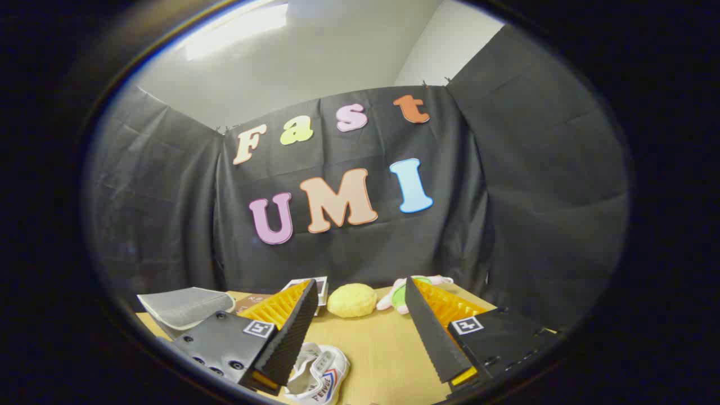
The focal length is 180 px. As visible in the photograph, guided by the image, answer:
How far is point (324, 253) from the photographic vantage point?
96.4 centimetres

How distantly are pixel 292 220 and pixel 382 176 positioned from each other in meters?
0.585

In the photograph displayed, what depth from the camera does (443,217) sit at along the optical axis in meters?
0.886

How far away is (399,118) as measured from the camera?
1.051 m

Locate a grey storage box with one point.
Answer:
(185, 307)

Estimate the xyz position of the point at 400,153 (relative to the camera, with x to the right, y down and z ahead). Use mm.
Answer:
(210, -377, 1013)

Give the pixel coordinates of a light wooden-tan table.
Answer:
(388, 360)

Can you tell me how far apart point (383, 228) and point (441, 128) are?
2.673ft

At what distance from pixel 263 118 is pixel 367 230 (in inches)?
50.81

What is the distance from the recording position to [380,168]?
1.009 meters

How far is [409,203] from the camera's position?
0.946 meters

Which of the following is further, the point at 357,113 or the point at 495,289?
the point at 357,113

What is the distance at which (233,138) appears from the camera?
44.64 inches

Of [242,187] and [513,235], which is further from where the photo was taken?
[242,187]

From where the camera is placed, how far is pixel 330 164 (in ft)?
3.393

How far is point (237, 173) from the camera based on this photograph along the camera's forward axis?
1073 millimetres

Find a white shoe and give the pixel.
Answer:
(316,378)

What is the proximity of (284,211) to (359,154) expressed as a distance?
0.580 metres

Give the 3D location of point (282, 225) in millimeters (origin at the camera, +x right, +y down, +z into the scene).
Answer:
(-481, 103, 998)
